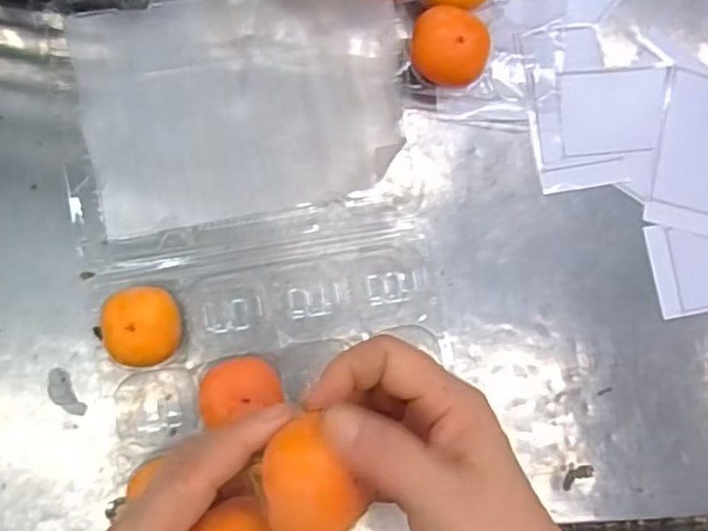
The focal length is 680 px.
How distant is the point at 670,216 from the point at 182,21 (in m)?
0.38

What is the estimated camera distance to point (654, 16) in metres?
0.52

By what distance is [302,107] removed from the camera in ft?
1.44

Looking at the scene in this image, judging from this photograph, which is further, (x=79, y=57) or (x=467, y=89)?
(x=467, y=89)

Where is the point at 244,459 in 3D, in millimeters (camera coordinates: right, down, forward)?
(-43, 74, 260)

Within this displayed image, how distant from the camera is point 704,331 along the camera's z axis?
517 mm

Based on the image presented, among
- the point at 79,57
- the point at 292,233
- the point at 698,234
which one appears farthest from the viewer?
the point at 698,234

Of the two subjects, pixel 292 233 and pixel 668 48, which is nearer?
pixel 292 233

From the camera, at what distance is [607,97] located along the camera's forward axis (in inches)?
19.99

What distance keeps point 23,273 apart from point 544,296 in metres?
0.36

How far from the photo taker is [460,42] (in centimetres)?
44.3

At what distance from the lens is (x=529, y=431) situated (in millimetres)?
485

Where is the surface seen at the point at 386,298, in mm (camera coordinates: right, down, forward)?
(22, 22, 468)

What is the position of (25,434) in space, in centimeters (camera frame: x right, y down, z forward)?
(-21.2, 10.9, 42.6)

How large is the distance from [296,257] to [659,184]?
276mm

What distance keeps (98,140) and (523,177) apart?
0.30m

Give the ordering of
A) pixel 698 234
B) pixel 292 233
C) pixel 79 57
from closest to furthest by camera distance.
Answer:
1. pixel 79 57
2. pixel 292 233
3. pixel 698 234

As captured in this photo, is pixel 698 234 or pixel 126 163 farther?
pixel 698 234

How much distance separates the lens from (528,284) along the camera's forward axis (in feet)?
1.64

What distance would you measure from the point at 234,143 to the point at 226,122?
1.5 cm

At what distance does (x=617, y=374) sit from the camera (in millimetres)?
505

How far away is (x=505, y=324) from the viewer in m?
0.49

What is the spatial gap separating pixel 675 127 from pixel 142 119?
1.271 ft
